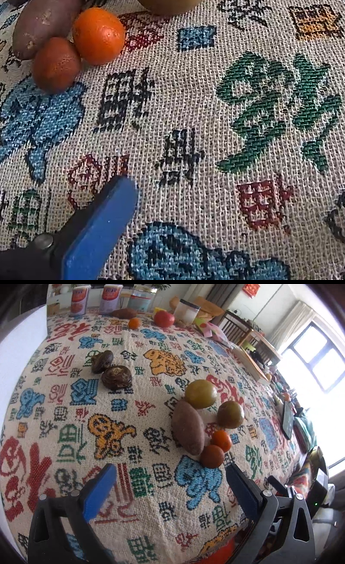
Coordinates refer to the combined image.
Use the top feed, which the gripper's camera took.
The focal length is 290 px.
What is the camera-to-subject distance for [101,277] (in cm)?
10.7

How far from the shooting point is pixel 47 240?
0.081 meters

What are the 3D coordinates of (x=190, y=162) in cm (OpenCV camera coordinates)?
(0.7, 0.9, 12.4)

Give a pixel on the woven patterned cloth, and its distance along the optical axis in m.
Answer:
[277,101], 0.126 m

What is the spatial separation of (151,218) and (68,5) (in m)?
0.150

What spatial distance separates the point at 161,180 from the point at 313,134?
0.068 m

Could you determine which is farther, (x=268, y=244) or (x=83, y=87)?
(x=83, y=87)

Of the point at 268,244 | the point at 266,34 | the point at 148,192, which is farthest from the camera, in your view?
the point at 266,34

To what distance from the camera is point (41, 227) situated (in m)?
0.125

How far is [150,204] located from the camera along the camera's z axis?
11.9 cm

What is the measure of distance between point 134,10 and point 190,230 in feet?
0.497

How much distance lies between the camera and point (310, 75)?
129 mm

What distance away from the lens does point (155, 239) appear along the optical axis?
111 millimetres

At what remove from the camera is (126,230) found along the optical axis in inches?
4.55

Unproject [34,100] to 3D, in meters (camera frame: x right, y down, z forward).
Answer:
(-0.089, -0.021, 0.168)

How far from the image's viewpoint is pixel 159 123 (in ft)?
0.449

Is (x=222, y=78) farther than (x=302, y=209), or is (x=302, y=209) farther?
(x=222, y=78)

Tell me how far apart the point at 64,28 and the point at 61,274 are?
15.9 cm
